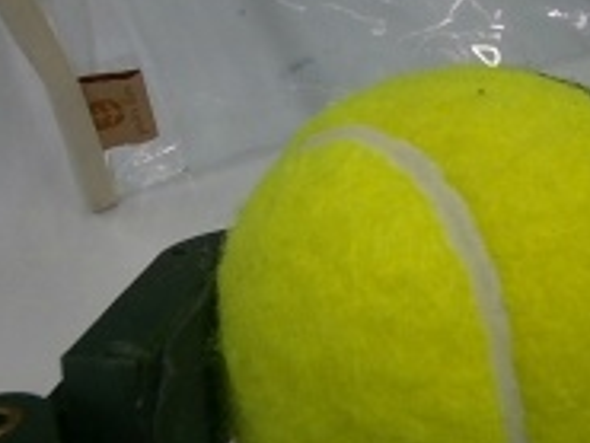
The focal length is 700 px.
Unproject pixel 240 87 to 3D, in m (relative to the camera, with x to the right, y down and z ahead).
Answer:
(-0.020, -0.052, 0.279)

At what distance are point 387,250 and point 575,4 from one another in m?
0.274

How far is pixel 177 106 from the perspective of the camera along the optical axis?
276 millimetres

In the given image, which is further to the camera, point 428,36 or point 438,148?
point 428,36

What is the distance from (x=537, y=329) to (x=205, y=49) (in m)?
0.250

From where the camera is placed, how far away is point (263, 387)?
0.073 metres

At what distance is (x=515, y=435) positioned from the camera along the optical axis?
0.195 feet

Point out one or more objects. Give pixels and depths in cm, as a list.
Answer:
- yellow tennis ball (486, 333): 6.0 cm

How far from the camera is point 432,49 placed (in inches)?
11.18

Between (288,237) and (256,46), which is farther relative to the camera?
(256,46)

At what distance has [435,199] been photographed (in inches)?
2.53

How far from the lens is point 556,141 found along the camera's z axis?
0.216ft

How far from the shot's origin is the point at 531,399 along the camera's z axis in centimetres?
5.9

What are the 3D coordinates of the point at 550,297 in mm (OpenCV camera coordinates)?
(23, 7, 59)

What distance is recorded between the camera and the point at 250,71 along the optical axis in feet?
0.928

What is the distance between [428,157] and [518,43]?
241 mm

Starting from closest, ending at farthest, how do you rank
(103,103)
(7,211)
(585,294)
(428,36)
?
(585,294), (103,103), (7,211), (428,36)
